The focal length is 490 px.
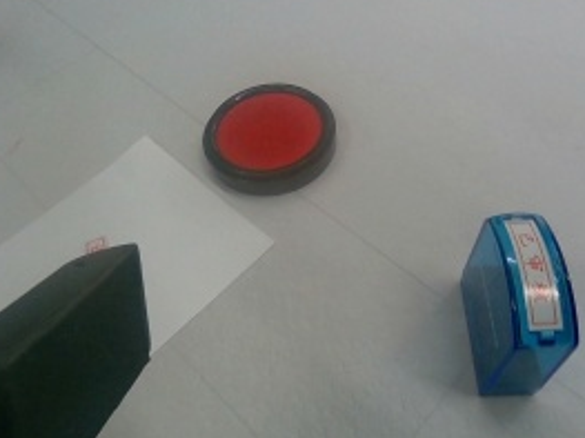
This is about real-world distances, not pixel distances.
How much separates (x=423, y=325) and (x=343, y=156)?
0.327ft

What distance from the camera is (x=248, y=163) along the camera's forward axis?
0.798 feet

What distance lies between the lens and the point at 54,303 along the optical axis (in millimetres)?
71

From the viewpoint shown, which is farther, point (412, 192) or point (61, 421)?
point (412, 192)

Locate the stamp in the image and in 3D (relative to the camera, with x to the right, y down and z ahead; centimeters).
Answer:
(517,301), at (6.7, 2.5, 13.9)

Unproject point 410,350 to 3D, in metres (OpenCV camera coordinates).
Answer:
(0.048, 0.053, 0.192)

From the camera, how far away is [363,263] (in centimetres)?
21.7

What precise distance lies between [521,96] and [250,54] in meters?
0.166

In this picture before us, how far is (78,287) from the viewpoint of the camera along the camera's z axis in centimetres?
7.6

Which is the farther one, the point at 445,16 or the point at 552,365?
the point at 445,16

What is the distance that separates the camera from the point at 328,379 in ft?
0.626

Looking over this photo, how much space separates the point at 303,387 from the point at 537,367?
0.088 meters

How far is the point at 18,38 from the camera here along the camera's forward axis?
353mm

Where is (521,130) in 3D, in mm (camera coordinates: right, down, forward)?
(121, -47, 246)

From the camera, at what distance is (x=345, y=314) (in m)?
0.205

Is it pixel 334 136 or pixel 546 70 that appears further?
pixel 546 70

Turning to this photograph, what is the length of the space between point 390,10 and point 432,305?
0.212m

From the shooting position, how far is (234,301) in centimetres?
21.6
